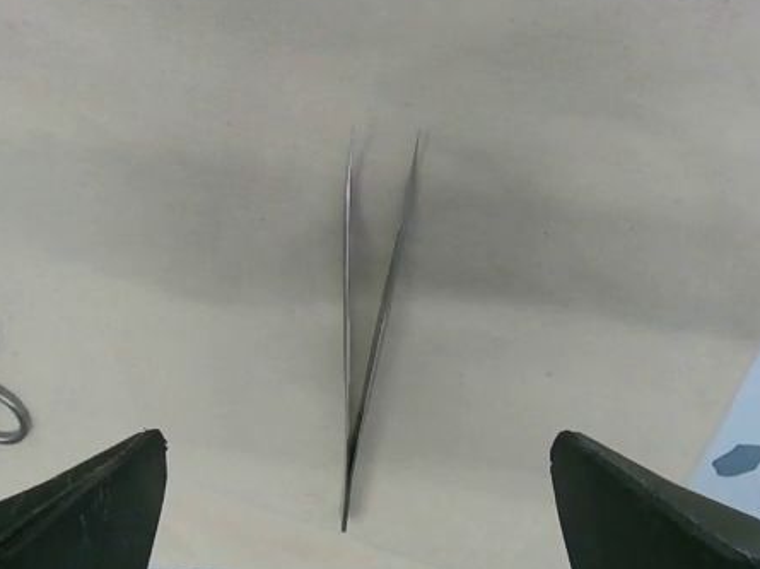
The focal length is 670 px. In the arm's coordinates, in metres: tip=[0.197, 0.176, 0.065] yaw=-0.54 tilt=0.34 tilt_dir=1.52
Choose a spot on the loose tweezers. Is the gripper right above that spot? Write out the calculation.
Loose tweezers: pixel (381, 323)
Where the gripper would land: (390, 329)
Offset right in the picture ≈ -0.003 m
Offset up in the picture ≈ 0.001 m
Picture right, in the arm's axes = (cos(yaw), sin(yaw)) = (cos(-0.54), sin(-0.54)) = (0.858, -0.514)
Picture up, in the arm's axes = (-sin(yaw), cos(yaw)) = (0.514, 0.858)
Move = offset right × picture right + offset up × picture up = -0.003 × (0.858, -0.514) + 0.001 × (0.514, 0.858) = (-0.002, 0.002) m
New position = tip + move = (0.197, 0.176) + (-0.002, 0.002) = (0.195, 0.178) m
Length of the move = √((-0.002)² + 0.002²) = 0.003 m
Lined up (within 0.02 m)? 0.003 < 0.02, so yes
